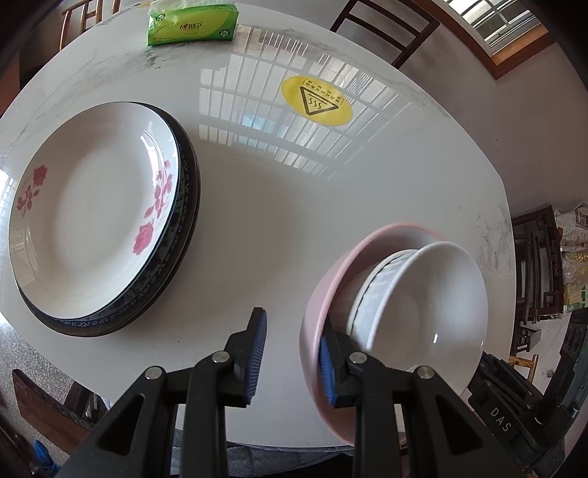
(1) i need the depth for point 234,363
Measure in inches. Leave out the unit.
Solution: 2.9
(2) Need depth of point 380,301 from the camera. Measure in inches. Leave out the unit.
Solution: 3.6
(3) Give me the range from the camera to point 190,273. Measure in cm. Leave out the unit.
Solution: 15.9
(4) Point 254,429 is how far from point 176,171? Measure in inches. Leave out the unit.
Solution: 8.3
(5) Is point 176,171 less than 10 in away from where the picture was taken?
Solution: yes
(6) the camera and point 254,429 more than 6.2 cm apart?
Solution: yes
